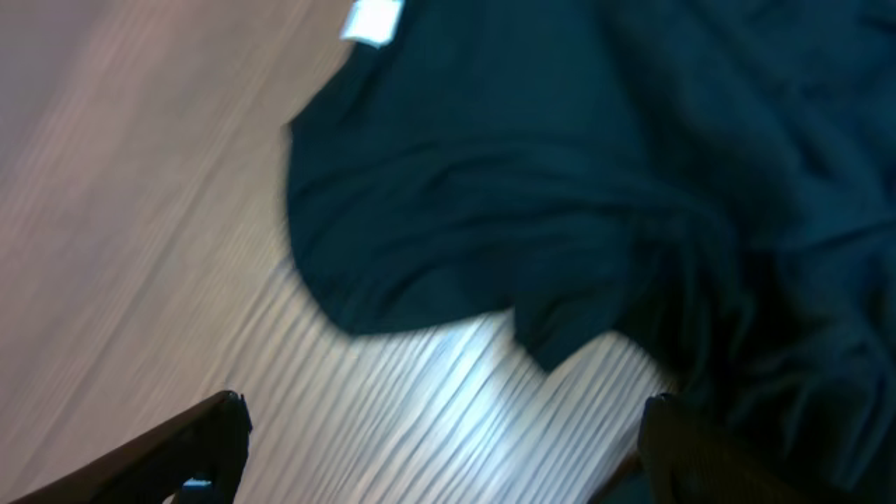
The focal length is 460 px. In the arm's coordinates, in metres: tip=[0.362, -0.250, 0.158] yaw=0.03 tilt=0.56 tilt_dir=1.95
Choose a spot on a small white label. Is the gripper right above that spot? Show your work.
Small white label: at (371, 23)
Going straight down, the gripper lands at: (508, 340)
Error right in the image ~ -0.084 m
Error up in the image ~ 0.200 m
Image right, in the arm's axes = (cos(yaw), sin(yaw)) = (cos(0.03), sin(0.03)) = (1.000, 0.030)
Image up, in the arm's axes = (-sin(yaw), cos(yaw)) = (-0.030, 1.000)
Move = error right * image right + error up * image up = -0.084 * (1.000, 0.030) + 0.200 * (-0.030, 1.000) = (-0.090, 0.197) m
New position = tip + move = (0.362, -0.250) + (-0.090, 0.197) = (0.272, -0.053) m
Distance to move = sqrt((-0.090)**2 + 0.197**2) = 0.217 m
Lined up (within 0.02 m)? 0.217 >= 0.02, so no
